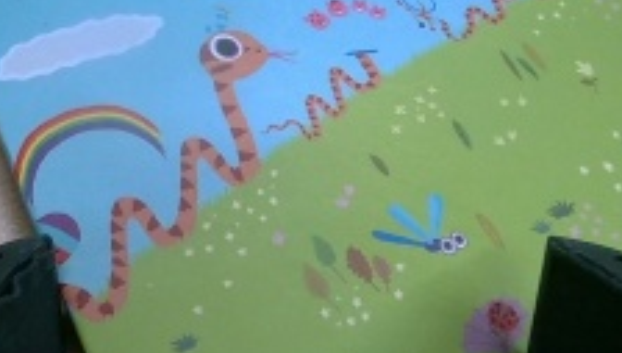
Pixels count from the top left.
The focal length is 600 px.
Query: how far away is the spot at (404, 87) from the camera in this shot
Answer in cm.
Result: Close to 11.4 cm.
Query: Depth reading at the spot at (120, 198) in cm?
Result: About 9.1 cm from the camera.
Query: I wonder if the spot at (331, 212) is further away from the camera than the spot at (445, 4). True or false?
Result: false
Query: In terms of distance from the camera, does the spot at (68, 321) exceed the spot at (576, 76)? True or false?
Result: false
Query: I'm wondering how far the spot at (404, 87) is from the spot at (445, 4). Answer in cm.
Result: Approximately 2.7 cm.
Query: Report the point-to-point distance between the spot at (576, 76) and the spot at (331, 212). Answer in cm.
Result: Around 6.1 cm, point to point.
